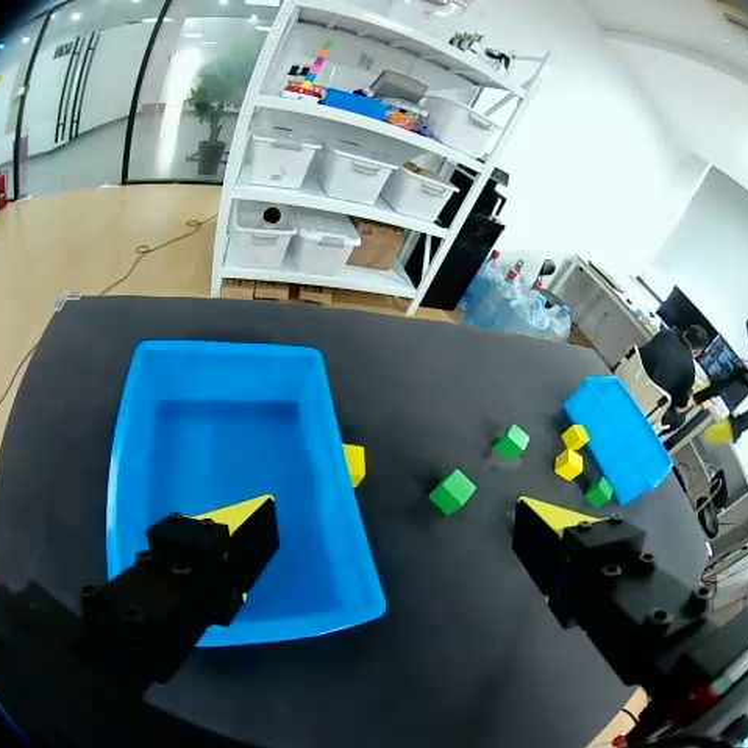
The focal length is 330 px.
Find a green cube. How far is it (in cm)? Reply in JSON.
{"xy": [450, 495], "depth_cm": 30.1}
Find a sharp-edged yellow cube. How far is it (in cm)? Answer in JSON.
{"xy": [356, 456], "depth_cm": 29.3}
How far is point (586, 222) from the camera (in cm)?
223.9
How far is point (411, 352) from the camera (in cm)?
46.8
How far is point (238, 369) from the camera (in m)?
0.27
